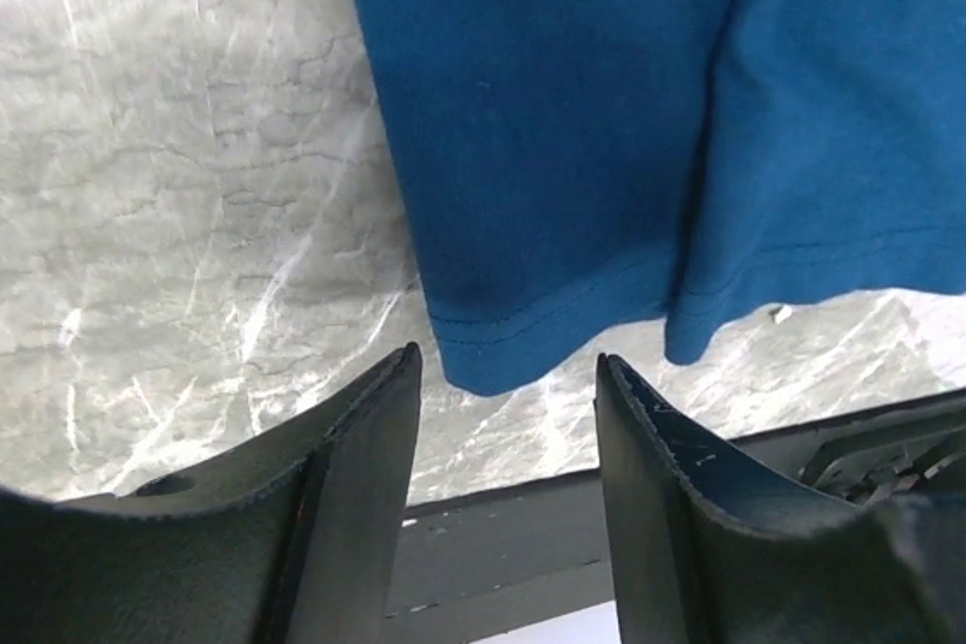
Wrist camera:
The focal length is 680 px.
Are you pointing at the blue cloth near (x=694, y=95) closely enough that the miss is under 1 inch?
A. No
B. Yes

A

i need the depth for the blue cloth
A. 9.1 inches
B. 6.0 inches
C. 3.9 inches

B

